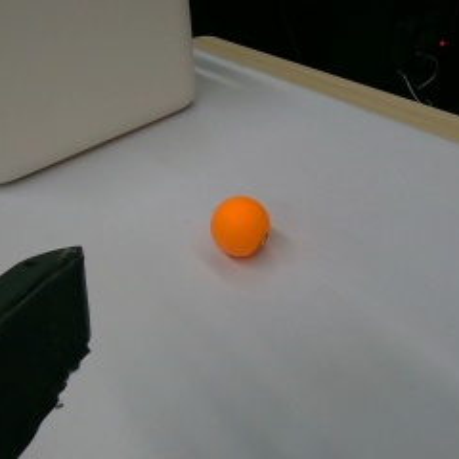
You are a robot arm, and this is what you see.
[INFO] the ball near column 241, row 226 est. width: 38 mm.
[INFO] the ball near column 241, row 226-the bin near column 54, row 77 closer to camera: The ball.
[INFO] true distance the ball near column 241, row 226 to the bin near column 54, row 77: 210 mm.
